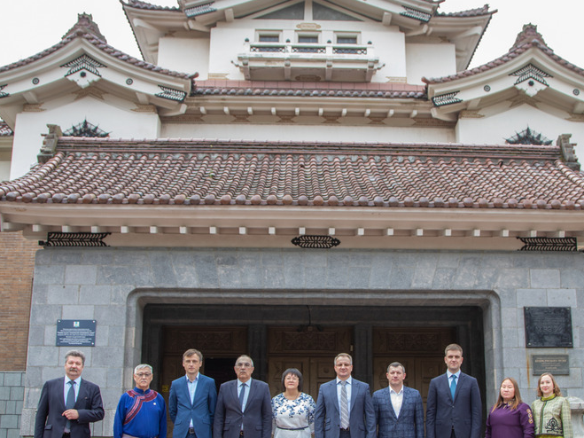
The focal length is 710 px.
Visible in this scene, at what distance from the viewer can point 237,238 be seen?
11.0 metres

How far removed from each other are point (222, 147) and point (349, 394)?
7027 mm

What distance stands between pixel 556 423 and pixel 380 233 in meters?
4.19

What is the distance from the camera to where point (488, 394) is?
36.8 ft

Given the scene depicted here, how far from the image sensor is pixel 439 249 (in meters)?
11.0

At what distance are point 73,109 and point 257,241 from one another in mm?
8611

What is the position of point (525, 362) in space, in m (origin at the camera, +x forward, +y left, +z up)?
(10.53, -3.49, -2.14)

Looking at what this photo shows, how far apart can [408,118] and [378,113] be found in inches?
31.6

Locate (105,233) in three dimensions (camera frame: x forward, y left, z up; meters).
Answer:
(10.83, 2.82, -0.22)

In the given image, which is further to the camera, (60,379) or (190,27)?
(190,27)

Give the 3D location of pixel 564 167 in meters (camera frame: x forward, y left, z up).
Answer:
(12.81, -4.89, 0.93)

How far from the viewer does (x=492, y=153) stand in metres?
13.2

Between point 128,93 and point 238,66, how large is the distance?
3438 millimetres

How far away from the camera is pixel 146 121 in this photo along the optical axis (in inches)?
688

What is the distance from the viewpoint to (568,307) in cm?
1073

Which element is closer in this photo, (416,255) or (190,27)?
(416,255)

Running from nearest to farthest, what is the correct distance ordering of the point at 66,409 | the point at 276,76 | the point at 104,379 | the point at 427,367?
the point at 66,409
the point at 104,379
the point at 427,367
the point at 276,76

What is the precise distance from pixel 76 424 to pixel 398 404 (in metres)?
3.33

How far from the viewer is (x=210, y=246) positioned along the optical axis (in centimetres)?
1095

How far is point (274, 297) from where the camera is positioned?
10949 millimetres

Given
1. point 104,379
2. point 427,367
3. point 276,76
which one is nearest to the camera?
point 104,379

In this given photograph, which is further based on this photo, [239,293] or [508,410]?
[239,293]

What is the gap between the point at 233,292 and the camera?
1089cm
